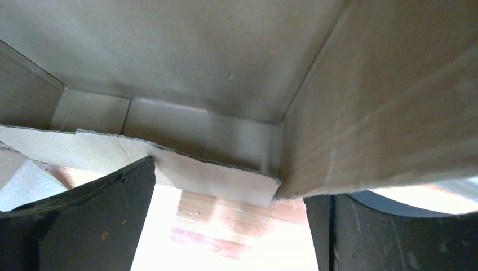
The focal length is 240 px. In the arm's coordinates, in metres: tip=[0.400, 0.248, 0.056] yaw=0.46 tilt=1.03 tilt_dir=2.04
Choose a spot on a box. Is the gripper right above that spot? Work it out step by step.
Box: at (289, 100)
Going straight down, the gripper lands at: (226, 163)
Offset right in the picture ≈ 0.037 m
Offset up in the picture ≈ 0.035 m
Picture right, in the arm's axes = (cos(yaw), sin(yaw)) = (cos(0.46), sin(0.46)) = (0.896, 0.444)
Picture up, in the arm's axes = (-sin(yaw), cos(yaw)) = (-0.444, 0.896)
Move = offset right × picture right + offset up × picture up = 0.037 × (0.896, 0.444) + 0.035 × (-0.444, 0.896) = (0.018, 0.048) m
Target = tip + move = (0.400, 0.248) + (0.018, 0.048) = (0.418, 0.296) m
Distance to move = √(0.018² + 0.048²) = 0.051 m
Lined up (within 0.02 m)? 0.051 ≥ 0.02, so no
